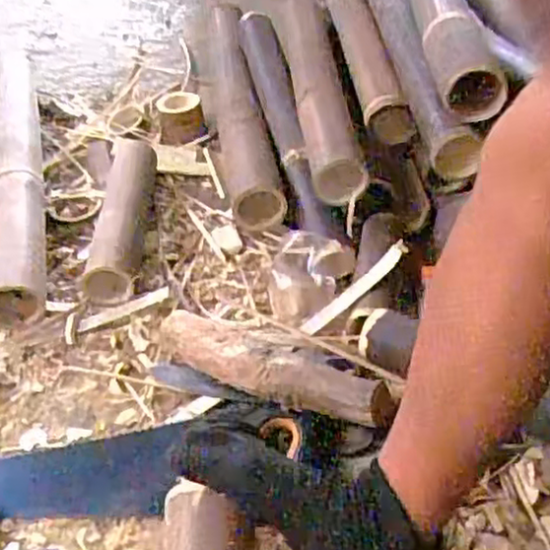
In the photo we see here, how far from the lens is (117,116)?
1.163 meters

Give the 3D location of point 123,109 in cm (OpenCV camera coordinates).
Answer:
(-24.9, -27.2, 117.6)

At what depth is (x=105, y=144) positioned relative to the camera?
112.7 cm

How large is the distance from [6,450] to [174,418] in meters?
0.183

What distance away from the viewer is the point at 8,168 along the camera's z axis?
100.2cm

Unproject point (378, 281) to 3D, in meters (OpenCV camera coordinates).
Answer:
(0.120, 0.008, 0.837)

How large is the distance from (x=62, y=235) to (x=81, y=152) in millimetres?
197

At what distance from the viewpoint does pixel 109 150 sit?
3.664 feet

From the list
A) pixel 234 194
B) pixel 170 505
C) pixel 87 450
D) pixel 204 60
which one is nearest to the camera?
pixel 170 505

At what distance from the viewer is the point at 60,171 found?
1.116m

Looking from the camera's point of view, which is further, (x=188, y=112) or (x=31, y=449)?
(x=188, y=112)

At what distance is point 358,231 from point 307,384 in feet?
0.929

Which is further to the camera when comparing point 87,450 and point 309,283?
point 309,283

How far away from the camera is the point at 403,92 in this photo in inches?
37.58

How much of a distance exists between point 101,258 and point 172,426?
29.6cm

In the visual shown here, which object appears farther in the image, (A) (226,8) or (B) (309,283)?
(A) (226,8)

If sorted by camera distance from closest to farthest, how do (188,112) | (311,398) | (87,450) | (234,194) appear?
(311,398)
(87,450)
(234,194)
(188,112)

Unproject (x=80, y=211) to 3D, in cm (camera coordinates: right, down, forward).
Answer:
(-28.7, -9.4, 105.3)

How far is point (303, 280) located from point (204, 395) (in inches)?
7.86

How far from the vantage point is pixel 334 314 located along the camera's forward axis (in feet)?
2.706

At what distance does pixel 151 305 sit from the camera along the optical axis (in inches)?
34.06

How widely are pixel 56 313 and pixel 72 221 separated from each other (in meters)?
0.199

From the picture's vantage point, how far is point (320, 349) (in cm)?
78.4
